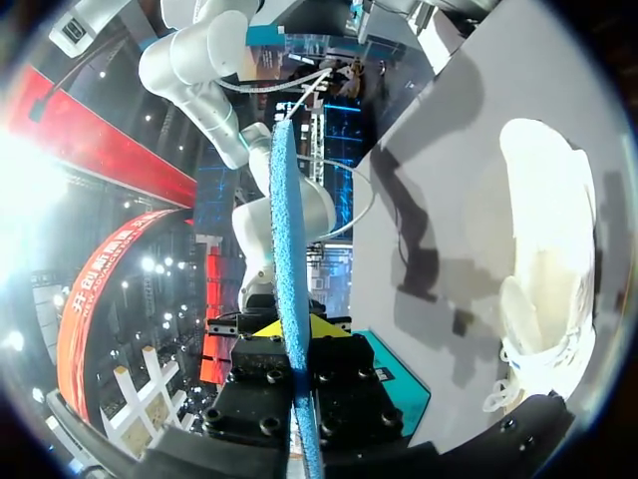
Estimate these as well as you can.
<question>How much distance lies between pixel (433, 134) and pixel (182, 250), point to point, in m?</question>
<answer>about 6.09 m</answer>
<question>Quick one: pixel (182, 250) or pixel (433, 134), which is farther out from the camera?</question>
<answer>pixel (182, 250)</answer>
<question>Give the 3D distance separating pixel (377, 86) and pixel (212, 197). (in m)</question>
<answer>about 2.49 m</answer>
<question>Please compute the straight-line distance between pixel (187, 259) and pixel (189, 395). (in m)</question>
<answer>about 4.41 m</answer>
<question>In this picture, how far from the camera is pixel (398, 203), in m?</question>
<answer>about 0.50 m</answer>
